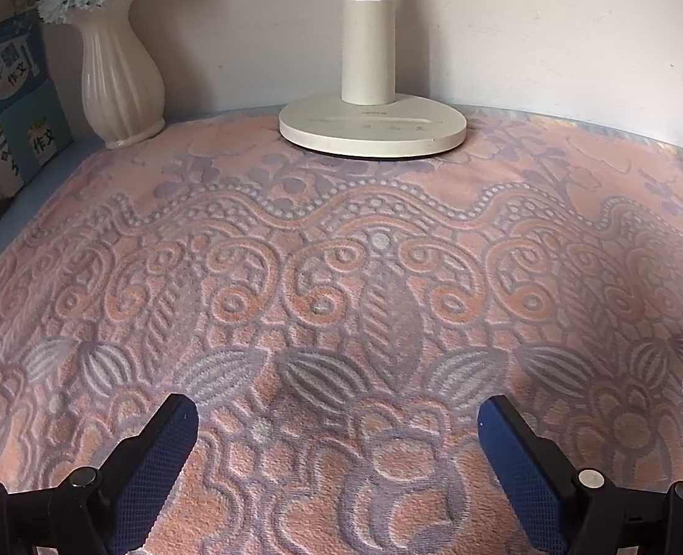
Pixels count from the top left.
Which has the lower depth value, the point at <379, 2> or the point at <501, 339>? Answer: The point at <501, 339> is nearer.
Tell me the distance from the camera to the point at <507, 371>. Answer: 13.9 cm.
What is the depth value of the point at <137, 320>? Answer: Depth: 16.2 cm.
